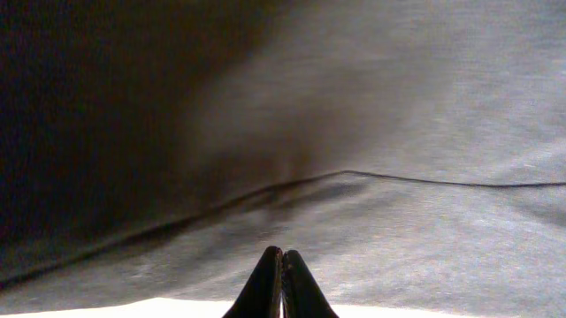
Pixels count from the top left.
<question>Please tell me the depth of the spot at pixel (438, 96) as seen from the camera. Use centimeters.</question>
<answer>8.3 centimeters</answer>
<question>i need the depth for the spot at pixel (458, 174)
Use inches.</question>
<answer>4.2 inches</answer>
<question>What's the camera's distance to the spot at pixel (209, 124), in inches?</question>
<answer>3.3 inches</answer>
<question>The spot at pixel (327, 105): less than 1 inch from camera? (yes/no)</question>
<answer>no</answer>
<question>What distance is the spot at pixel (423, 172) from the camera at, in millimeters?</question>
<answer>104 millimeters</answer>
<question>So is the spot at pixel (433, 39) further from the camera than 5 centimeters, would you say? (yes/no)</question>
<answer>yes</answer>
